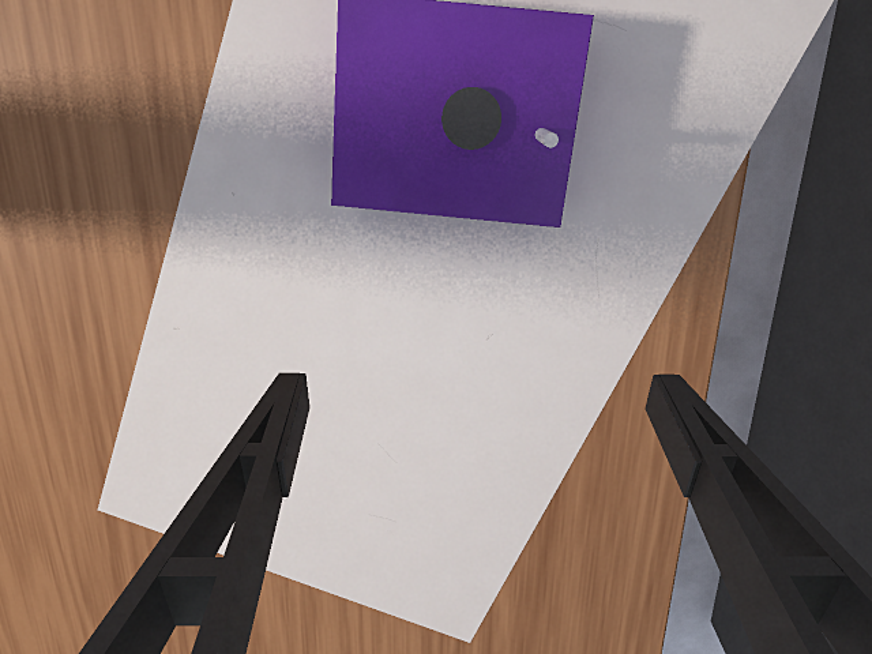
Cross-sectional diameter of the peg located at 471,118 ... 0.029 m
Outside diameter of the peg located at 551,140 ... 0.006 m
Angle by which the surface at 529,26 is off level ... 0 deg
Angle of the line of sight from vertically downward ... 20 deg
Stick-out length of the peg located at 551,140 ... 0.040 m
